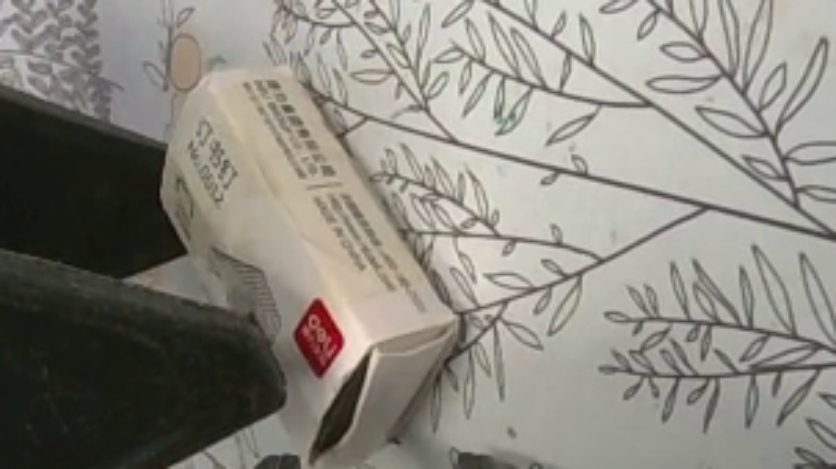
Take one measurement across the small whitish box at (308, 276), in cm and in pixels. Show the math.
True size ≈ 5.9 cm
Opposite edges: (189, 96), (402, 419)
Size in the image = √((402 − 189)² + (419 − 96)²) = 387 px
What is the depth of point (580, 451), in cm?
13.7
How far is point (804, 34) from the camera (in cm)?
10.6
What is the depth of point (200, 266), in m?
0.171
